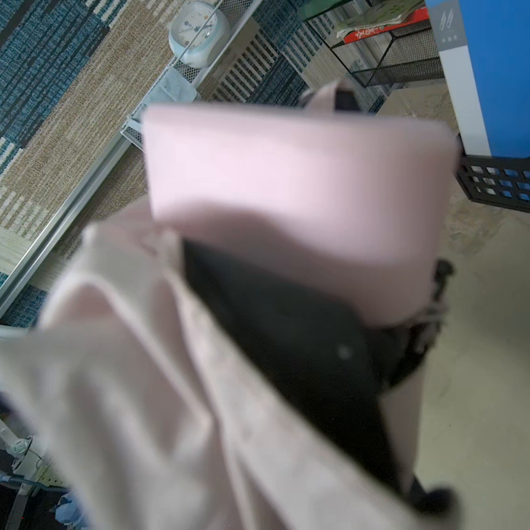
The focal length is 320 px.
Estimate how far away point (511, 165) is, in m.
0.343
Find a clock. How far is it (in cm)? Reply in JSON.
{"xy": [207, 44], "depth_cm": 54.4}
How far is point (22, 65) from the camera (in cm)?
53.2
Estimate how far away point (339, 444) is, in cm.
5.7
